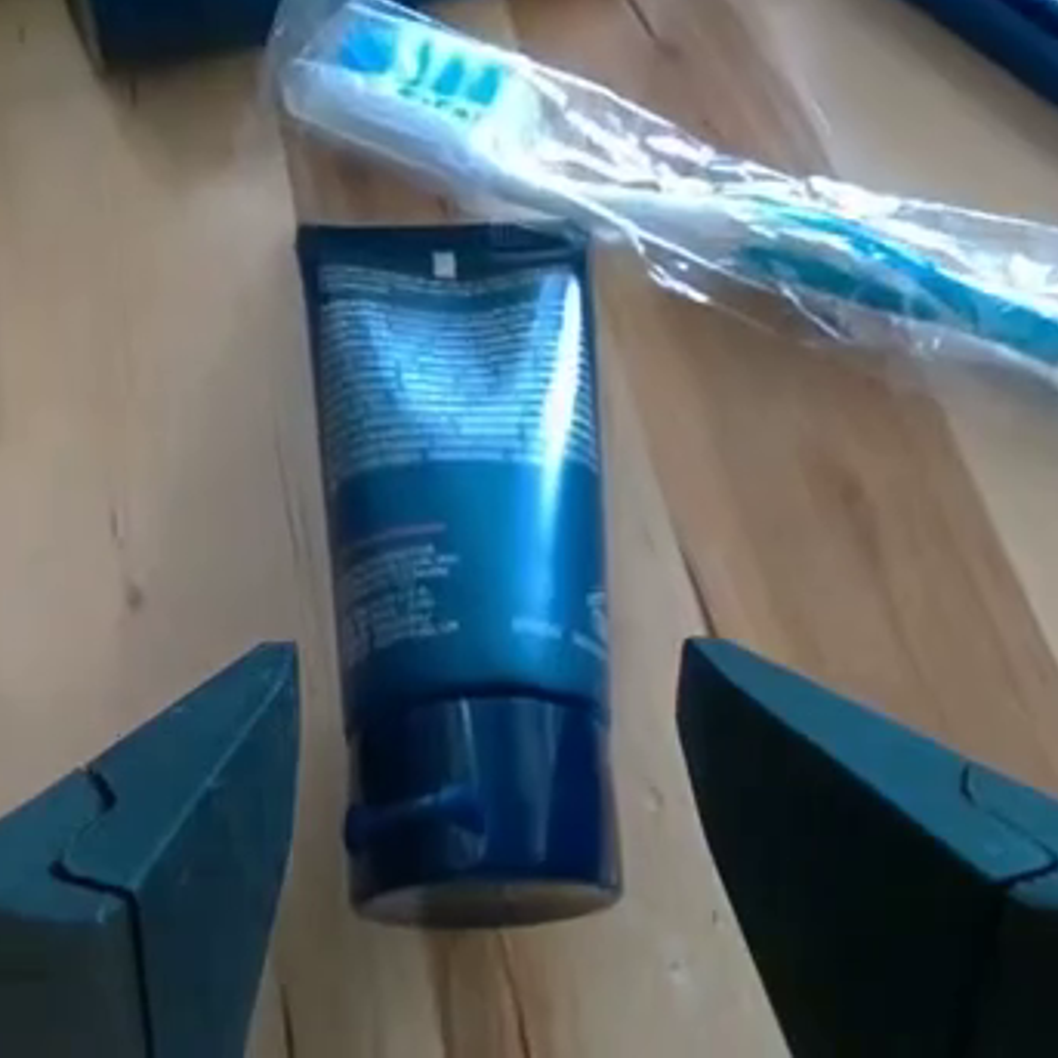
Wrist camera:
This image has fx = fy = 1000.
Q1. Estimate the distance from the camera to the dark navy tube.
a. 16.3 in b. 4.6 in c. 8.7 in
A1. b

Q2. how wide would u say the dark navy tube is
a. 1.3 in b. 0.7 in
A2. a

